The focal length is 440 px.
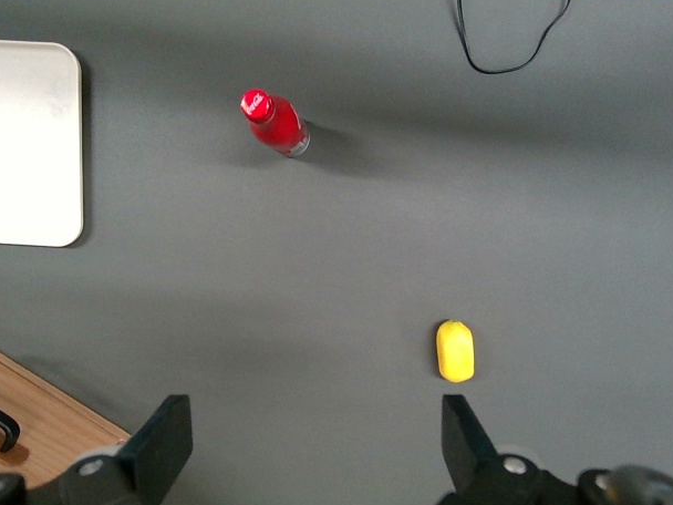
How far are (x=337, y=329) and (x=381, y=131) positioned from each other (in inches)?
10.57

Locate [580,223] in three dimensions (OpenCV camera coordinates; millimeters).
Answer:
(317, -38, 571)

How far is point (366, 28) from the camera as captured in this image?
1.785 feet

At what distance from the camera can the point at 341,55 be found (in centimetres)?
55.0

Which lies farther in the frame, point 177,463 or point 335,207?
point 335,207

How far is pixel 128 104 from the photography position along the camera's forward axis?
1.862ft

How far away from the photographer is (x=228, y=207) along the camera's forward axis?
0.579 meters

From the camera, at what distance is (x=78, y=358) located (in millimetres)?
612

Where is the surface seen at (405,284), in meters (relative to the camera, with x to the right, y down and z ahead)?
(0.092, 0.042, 0.585)

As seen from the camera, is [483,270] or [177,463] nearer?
[177,463]

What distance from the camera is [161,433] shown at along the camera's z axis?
12.0cm

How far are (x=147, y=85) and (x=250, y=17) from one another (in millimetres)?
156

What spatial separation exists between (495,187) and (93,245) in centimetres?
53.5

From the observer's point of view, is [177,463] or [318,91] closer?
[177,463]

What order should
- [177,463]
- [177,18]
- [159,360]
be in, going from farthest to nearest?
[159,360], [177,18], [177,463]

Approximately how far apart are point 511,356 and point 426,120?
0.335 m

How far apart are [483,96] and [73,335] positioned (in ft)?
2.062

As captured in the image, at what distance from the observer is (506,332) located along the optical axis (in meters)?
0.592

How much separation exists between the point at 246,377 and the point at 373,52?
0.460 meters

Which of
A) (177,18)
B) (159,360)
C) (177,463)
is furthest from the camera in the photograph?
(159,360)

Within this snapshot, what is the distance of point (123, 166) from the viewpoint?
577 mm

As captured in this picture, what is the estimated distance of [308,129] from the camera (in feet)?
1.842

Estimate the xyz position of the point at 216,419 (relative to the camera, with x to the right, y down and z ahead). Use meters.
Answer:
(-0.169, 0.235, 0.622)
